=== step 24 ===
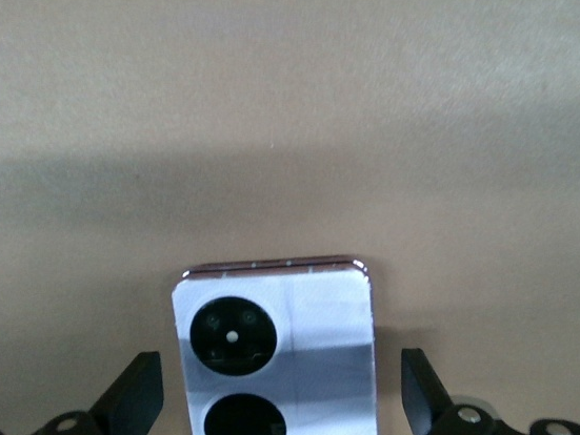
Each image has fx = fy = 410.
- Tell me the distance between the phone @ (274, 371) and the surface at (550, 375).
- That's roughly 111 mm.
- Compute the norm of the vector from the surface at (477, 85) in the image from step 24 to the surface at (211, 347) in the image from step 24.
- About 133 mm, straight-line.
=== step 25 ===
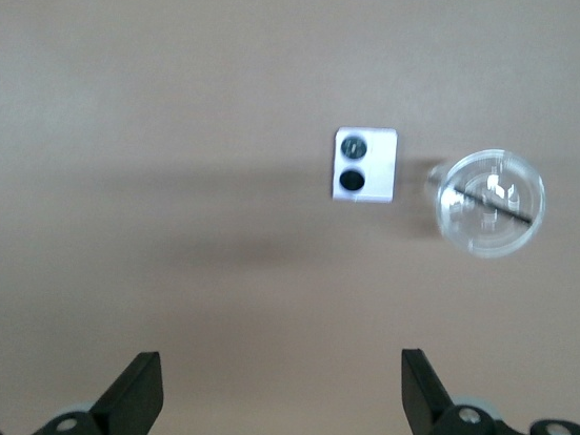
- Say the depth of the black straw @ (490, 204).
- 361 mm or so.
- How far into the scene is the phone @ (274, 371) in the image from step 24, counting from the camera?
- Approximately 149 mm.
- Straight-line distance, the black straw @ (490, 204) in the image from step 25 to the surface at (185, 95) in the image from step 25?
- It's about 376 mm.
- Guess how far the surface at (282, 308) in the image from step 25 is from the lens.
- The surface at (282, 308) in the image from step 25 sits about 555 mm away.
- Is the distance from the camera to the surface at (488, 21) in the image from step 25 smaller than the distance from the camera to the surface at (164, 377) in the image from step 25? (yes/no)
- yes
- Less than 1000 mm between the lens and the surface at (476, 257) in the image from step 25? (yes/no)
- yes
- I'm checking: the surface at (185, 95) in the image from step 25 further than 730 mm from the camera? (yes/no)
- no
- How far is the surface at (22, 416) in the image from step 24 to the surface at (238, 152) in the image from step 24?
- Straight line: 145 mm.
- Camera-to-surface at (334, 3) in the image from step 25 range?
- Roughly 469 mm.
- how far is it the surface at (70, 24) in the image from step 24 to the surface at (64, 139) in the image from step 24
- Roughly 41 mm.
